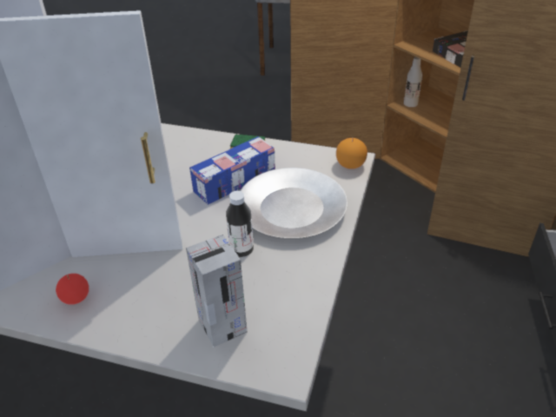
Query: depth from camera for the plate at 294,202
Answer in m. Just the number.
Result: 1.36
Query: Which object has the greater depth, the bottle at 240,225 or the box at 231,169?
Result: box
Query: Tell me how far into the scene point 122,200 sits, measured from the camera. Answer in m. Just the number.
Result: 1.15
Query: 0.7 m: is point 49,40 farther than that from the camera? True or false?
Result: True
